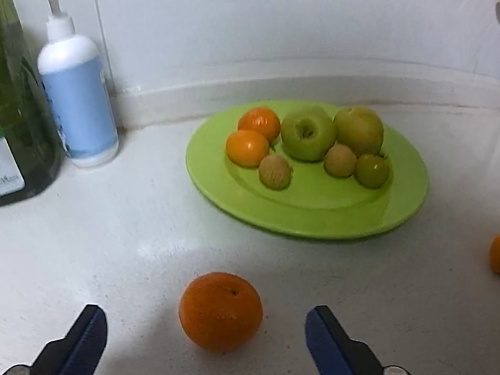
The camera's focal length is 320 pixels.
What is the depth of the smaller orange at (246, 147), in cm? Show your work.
Actual span ≈ 3.3 cm
Edge pixels: (238, 165), (255, 131)
Apparent span = √((255 − 238)² + (165 − 131)²) = 38 px
Distance from the camera = focal length × actual span / apparent span = 320 × 3.3 / 38 = 27.8 cm
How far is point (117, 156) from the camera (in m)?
0.33
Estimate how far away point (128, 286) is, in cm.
20.4
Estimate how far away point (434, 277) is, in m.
0.18
